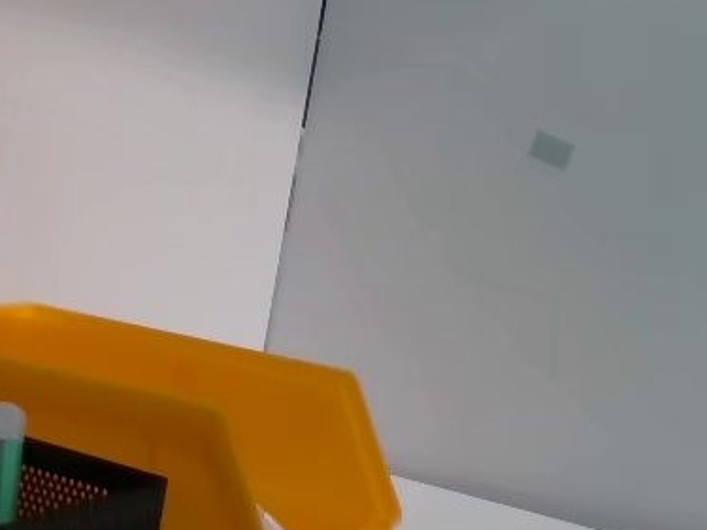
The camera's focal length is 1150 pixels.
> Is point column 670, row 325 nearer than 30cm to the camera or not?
no
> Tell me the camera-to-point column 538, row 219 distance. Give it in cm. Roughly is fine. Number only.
86
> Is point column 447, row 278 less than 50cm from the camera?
no
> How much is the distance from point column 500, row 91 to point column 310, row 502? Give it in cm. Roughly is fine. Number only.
42
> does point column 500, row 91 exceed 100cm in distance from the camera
no
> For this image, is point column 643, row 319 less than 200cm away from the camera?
yes
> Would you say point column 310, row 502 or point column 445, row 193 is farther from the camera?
point column 445, row 193
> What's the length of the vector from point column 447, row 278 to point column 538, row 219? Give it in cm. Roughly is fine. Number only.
8
